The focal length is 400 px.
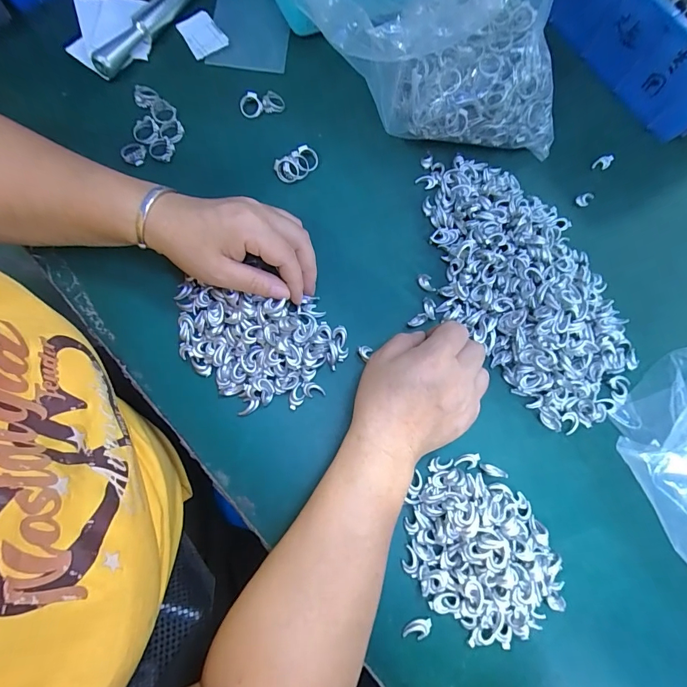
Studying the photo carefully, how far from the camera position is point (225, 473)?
12.00 inches

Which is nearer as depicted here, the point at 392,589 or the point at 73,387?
the point at 73,387

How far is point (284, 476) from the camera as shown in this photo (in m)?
0.306

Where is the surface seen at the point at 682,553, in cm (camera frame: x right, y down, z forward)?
(23.2, 14.4, 27.1)

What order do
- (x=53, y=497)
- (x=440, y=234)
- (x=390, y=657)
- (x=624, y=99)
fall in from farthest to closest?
1. (x=624, y=99)
2. (x=440, y=234)
3. (x=390, y=657)
4. (x=53, y=497)

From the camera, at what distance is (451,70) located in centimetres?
35.8

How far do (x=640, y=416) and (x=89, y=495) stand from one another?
412 mm

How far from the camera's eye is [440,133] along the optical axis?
0.381 m

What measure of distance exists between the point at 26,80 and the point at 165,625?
516 millimetres

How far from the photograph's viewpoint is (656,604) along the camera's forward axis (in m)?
0.304

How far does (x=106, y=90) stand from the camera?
415 millimetres

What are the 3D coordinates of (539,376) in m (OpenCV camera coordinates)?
(0.164, 0.027, 0.329)

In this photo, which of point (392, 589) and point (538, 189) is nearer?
point (392, 589)

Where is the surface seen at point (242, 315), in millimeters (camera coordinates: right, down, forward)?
(-83, -23, 323)

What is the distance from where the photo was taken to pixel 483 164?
0.393 m

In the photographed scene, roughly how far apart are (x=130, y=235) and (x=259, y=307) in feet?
0.362

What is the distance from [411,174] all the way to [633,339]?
0.846 ft

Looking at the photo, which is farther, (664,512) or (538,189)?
(538,189)

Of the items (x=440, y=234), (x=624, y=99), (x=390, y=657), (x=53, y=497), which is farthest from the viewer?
(x=624, y=99)

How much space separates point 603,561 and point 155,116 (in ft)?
1.857

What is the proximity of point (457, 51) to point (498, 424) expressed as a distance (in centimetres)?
33.0

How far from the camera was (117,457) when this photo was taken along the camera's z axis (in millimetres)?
249

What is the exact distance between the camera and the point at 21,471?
0.190 meters
